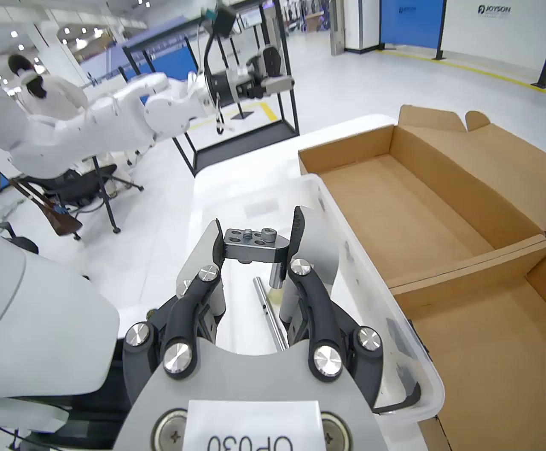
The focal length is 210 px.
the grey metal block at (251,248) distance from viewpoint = 11.4 cm
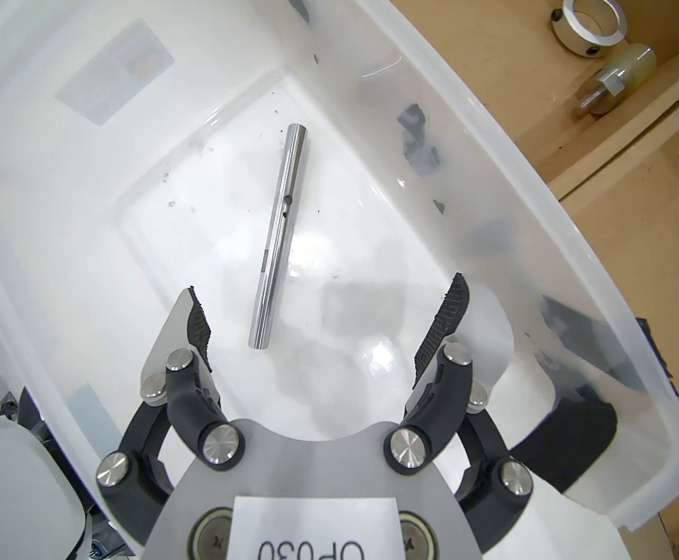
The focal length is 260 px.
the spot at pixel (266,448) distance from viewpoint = 6.0 cm
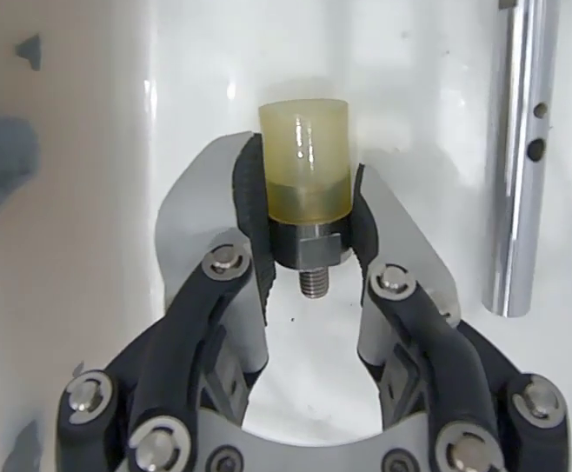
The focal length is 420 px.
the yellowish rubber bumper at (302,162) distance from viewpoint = 11.1 cm
